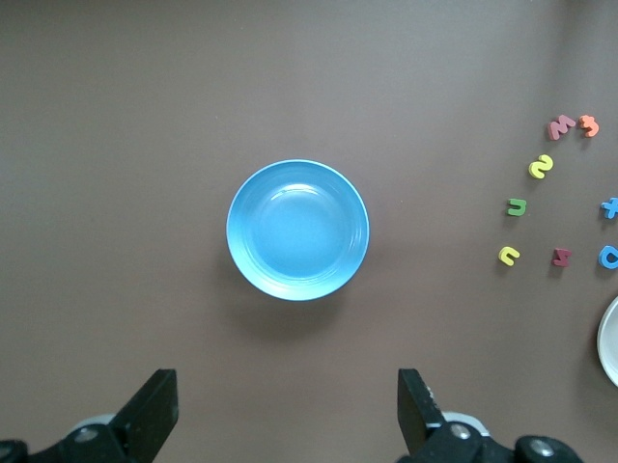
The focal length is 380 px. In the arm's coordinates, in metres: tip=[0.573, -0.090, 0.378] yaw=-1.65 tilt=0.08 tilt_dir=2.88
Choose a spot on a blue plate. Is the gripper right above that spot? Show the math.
Blue plate: pixel (297, 231)
Going straight down, the gripper lands at: (308, 235)
Gap right in the image ~ -0.015 m
Gap up in the image ~ 0.007 m
Image right, in the arm's axes = (cos(yaw), sin(yaw)) = (cos(-1.65), sin(-1.65)) = (-0.079, -0.997)
Image up, in the arm's axes = (-sin(yaw), cos(yaw)) = (0.997, -0.079)
Move = gap right * image right + gap up * image up = -0.015 * (-0.079, -0.997) + 0.007 * (0.997, -0.079) = (0.008, 0.014) m
Target = tip + move = (0.573, -0.090) + (0.008, 0.014) = (0.581, -0.076) m
Distance to move = sqrt(0.008**2 + 0.014**2) = 0.016 m
Lined up (within 0.02 m)? 0.016 < 0.02, so yes
